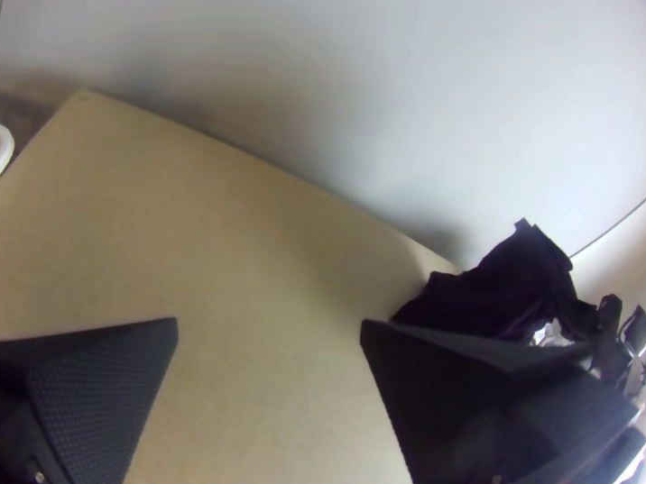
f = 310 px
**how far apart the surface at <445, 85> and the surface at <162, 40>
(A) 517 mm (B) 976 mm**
(A) 517 mm

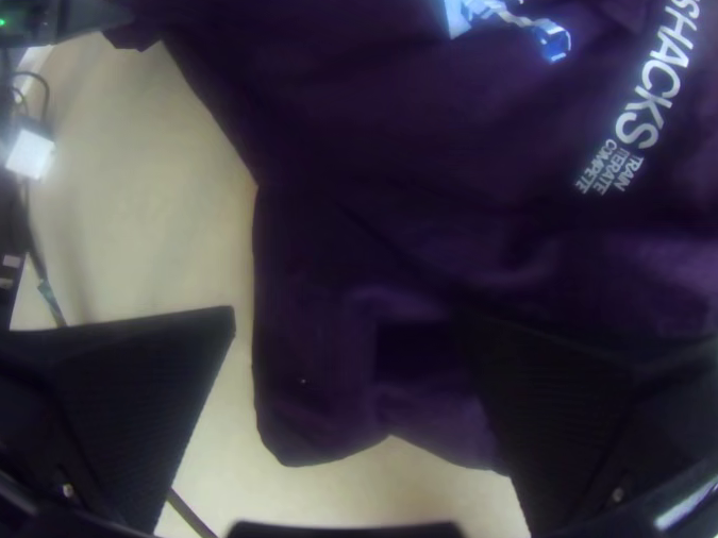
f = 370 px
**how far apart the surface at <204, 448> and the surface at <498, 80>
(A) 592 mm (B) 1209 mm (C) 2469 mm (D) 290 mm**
(D) 290 mm

